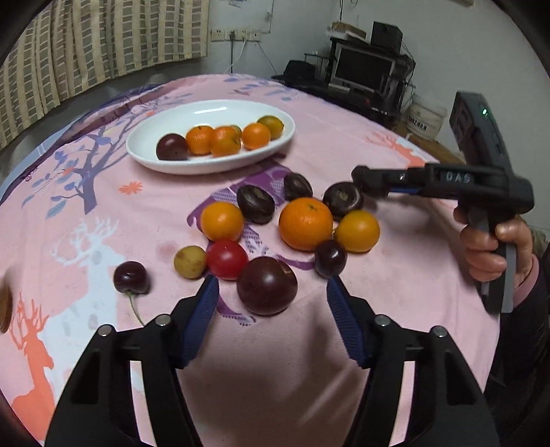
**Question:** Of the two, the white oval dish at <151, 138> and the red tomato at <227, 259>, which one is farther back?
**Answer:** the white oval dish

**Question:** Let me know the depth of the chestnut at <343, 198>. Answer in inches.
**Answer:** about 7.3 in

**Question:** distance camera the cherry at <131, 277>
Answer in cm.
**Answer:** about 12.5 cm

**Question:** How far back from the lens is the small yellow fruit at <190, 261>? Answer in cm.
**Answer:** about 14.2 cm

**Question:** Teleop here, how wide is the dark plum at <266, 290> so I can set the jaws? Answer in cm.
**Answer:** about 3.8 cm

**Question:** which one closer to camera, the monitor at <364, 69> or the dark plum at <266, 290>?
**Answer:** the dark plum

